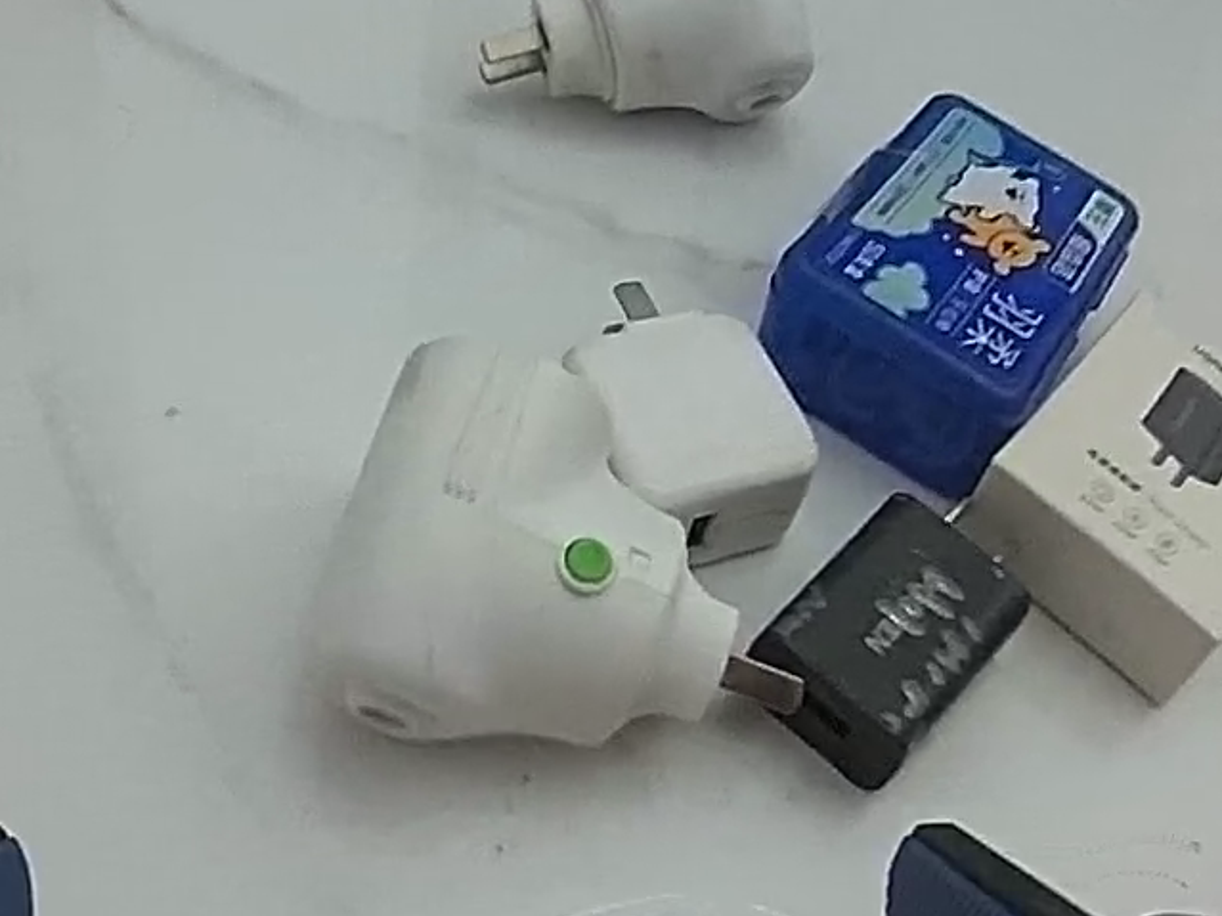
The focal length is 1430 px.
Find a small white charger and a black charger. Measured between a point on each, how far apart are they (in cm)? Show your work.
Small white charger: pixel (693, 438), depth ≈ 25.9 cm
Black charger: pixel (888, 639), depth ≈ 24.5 cm
Difference in the image plane ≈ 4.9 cm
Depth difference = 25.9 - 24.5 = 1.4 cm
Straight-line distance = sqrt(difference in the image plane^2 + depth difference^2) = sqrt(4.9^2 + 1.4^2) = 5.1 cm
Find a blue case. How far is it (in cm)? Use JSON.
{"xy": [951, 295], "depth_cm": 27.9}
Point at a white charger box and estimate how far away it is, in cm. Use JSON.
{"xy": [1161, 496], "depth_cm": 26.3}
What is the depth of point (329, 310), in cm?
30.6
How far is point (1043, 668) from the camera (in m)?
0.269
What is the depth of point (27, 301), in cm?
30.2
